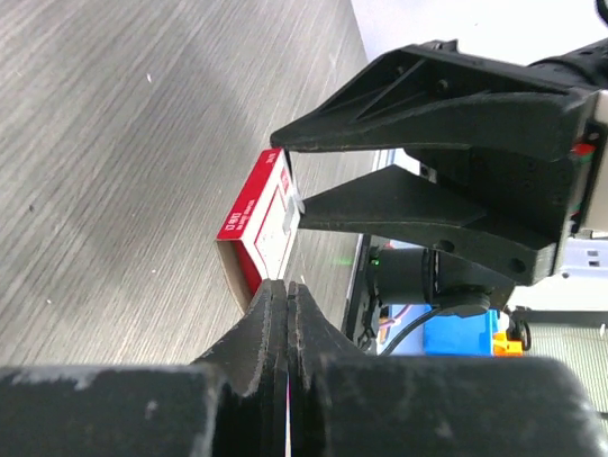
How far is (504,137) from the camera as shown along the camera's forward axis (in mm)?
170

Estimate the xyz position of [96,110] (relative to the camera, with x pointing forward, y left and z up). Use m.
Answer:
(0.180, 0.086, 0.048)

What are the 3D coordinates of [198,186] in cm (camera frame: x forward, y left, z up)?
(23.8, 5.7, 2.3)

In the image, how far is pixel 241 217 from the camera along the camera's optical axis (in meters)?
0.159

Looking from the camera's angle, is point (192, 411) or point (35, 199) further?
point (35, 199)

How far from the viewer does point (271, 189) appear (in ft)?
0.591

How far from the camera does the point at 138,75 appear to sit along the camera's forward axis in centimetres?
20.3

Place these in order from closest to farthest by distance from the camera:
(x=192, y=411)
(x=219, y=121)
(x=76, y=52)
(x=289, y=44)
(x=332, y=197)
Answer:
1. (x=192, y=411)
2. (x=76, y=52)
3. (x=332, y=197)
4. (x=219, y=121)
5. (x=289, y=44)

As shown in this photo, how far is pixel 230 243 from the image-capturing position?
5.99 inches

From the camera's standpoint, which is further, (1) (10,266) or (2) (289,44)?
(2) (289,44)

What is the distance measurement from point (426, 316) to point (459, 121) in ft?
1.010

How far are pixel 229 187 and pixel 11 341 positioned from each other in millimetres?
148

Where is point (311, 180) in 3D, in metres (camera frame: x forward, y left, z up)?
(0.381, -0.007, 0.041)

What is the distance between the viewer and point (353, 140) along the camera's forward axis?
19.3cm

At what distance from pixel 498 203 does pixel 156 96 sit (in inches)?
6.66

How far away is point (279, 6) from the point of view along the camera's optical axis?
34.5 centimetres

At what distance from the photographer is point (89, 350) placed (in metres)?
0.168

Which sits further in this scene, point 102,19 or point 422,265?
point 422,265

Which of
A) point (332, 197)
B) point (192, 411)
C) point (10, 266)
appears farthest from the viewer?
point (332, 197)

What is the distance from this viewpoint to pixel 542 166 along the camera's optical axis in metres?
0.180

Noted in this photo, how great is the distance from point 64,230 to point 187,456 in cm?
15.7

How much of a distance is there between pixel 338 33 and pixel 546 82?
13.69 inches

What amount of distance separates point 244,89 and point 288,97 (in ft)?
0.220
